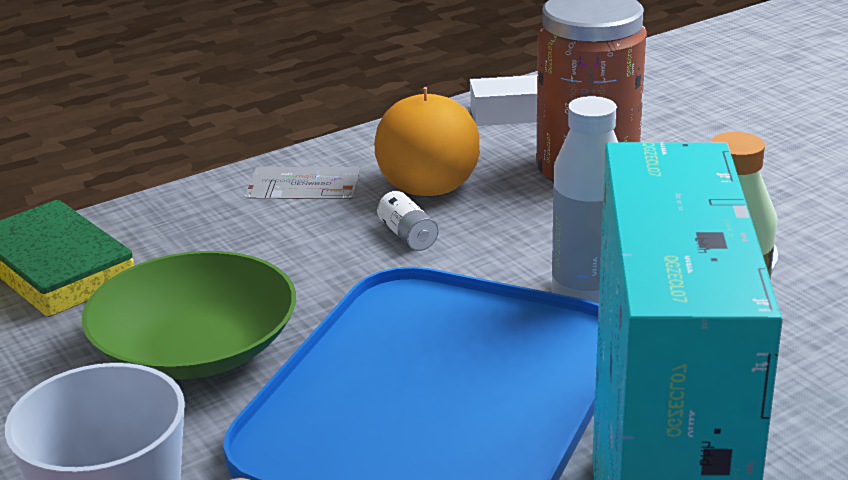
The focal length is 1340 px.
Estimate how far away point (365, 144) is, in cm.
113.3
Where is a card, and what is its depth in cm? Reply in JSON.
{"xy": [303, 183], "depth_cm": 107.2}
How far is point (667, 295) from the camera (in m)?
0.541
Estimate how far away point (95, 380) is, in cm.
71.7
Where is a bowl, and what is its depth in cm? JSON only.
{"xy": [190, 312], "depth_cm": 90.5}
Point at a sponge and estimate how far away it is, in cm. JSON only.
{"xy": [57, 257], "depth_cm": 93.3}
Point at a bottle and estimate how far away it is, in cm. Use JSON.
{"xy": [581, 198], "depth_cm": 86.0}
